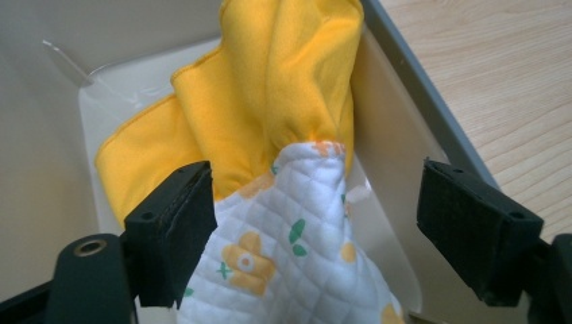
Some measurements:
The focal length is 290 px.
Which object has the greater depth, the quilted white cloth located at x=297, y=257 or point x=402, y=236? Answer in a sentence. Looking at the quilted white cloth located at x=297, y=257 and point x=402, y=236, the one further back is point x=402, y=236.
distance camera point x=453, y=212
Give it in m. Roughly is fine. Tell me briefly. Along the camera's viewing axis, point x=453, y=212 is 0.08m out.
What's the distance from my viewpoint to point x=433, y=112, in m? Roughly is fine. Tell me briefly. The estimated depth of point x=433, y=112 from the camera is 0.12m.
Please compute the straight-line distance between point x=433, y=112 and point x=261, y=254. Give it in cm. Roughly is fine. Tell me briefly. Point x=433, y=112 and point x=261, y=254 sit about 10cm from each other.
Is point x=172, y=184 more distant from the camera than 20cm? no
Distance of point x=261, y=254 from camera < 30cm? yes
